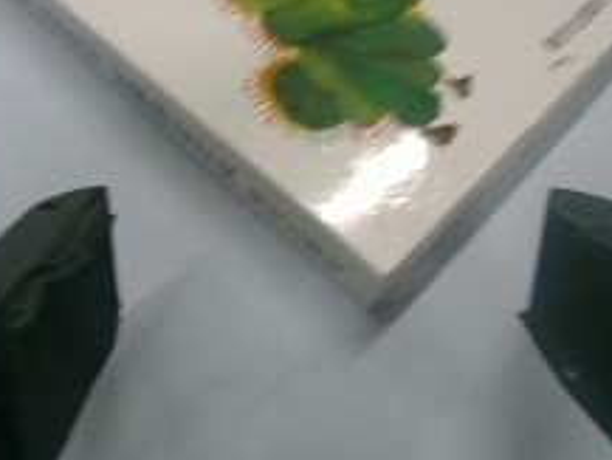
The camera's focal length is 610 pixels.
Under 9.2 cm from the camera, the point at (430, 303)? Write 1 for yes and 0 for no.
0
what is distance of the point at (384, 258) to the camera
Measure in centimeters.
roughly 11.3 cm
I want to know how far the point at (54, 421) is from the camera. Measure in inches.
roughly 3.0 in
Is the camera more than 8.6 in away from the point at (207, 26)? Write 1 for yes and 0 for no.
0
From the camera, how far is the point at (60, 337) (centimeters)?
roughly 7.6 cm
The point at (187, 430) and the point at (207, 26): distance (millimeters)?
roughly 85 mm
